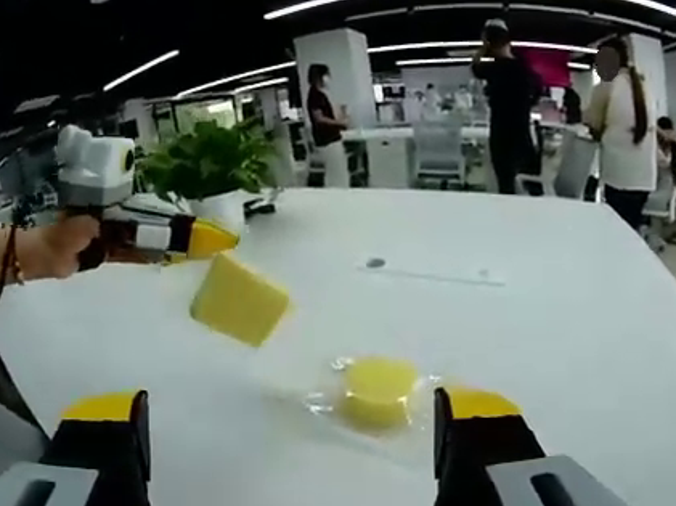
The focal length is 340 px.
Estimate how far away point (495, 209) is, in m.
0.85
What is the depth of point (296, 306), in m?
0.56
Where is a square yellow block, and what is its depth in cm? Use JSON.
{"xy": [241, 297], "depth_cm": 31.9}
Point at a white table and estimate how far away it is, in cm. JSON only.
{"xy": [548, 330], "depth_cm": 37.0}
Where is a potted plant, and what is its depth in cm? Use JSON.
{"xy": [206, 163], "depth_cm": 73.3}
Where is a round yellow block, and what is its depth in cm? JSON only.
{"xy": [381, 389], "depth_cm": 31.3}
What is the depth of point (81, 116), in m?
4.86
